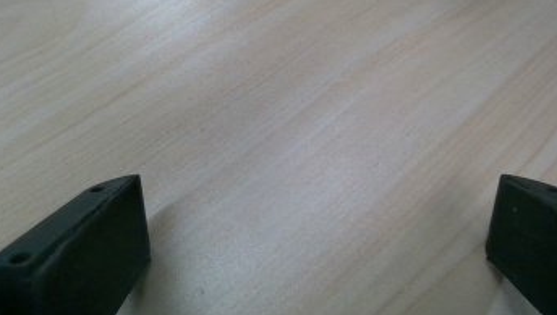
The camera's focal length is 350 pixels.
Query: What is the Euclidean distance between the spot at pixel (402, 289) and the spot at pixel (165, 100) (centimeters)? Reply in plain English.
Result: My estimate is 9.5cm.
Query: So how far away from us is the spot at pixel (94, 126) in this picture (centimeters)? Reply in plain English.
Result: I'd say 11.7cm.
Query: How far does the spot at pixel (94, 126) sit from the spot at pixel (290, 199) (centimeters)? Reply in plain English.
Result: The distance is about 7.0cm.
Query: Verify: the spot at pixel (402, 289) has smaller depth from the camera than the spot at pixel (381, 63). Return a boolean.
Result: true
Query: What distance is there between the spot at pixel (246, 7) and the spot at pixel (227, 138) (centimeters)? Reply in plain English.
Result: Estimated: 6.3cm.
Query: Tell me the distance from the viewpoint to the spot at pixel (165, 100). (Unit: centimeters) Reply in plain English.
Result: I'd say 12.2cm.
